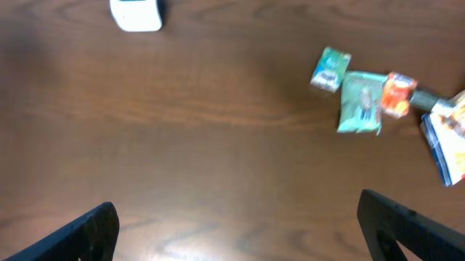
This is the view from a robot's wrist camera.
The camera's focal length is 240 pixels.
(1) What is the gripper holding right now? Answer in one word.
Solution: Nothing
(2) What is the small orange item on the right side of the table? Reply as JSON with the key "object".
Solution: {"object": "packet"}
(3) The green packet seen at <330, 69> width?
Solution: 0.054 metres
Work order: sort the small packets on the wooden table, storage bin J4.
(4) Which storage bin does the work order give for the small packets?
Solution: The work order gives storage bin J4.
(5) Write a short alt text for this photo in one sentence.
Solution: A robot gripper's open black fingers above a brown wooden surface with a few small, colourful items near its far edges.
